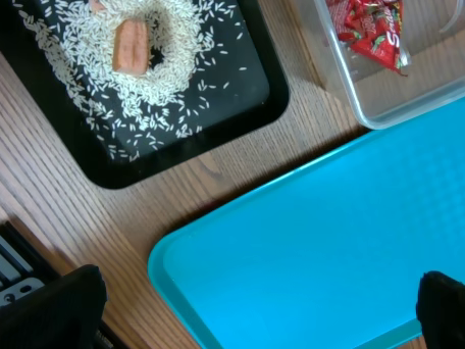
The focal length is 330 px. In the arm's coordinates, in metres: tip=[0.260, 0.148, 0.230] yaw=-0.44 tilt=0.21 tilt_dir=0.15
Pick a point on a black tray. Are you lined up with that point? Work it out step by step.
Black tray: at (242, 112)
Spot straight below the gripper: (219, 119)
Gap right in the picture ~ 0.022 m
Gap up in the picture ~ 0.006 m
Picture right, in the arm's axes = (cos(yaw), sin(yaw)) = (cos(-0.44), sin(-0.44)) = (0.905, -0.426)
Picture up, in the arm's axes = (-sin(yaw), cos(yaw)) = (0.426, 0.905)
Move = gap right * picture right + gap up * picture up = 0.022 * (0.905, -0.426) + 0.006 * (0.426, 0.905) = (0.022, -0.004) m
Goal = tip + move = (0.260, 0.148) + (0.022, -0.004) = (0.282, 0.144) m
Distance to move = sqrt(0.022**2 + (-0.004)**2) = 0.022 m
Lined up (within 0.02 m)? 0.022 >= 0.02, so no
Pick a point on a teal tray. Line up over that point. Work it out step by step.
Teal tray: at (289, 272)
Spot straight below the gripper: (219, 119)
Gap right in the picture ~ 0.076 m
Gap up in the picture ~ -0.184 m
Picture right, in the arm's axes = (cos(yaw), sin(yaw)) = (cos(-0.44), sin(-0.44)) = (0.905, -0.426)
Picture up, in the arm's axes = (-sin(yaw), cos(yaw)) = (0.426, 0.905)
Move = gap right * picture right + gap up * picture up = 0.076 * (0.905, -0.426) + (-0.184) * (0.426, 0.905) = (-0.010, -0.199) m
Goal = tip + move = (0.260, 0.148) + (-0.010, -0.199) = (0.250, -0.051) m
Distance to move = sqrt((-0.010)**2 + (-0.199)**2) = 0.199 m
Lined up before moving (within 0.02 m)? 0.199 >= 0.02, so no
